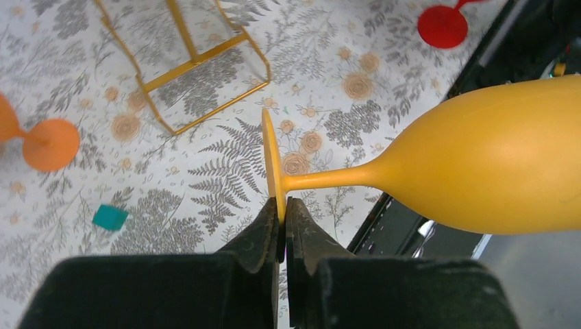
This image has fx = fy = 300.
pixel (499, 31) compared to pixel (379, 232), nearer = pixel (379, 232)
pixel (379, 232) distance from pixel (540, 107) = 266mm
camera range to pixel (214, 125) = 402mm
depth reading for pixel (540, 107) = 129mm
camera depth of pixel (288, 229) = 101mm
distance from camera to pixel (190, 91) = 412mm
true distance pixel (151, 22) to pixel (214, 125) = 191mm
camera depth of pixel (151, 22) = 435mm
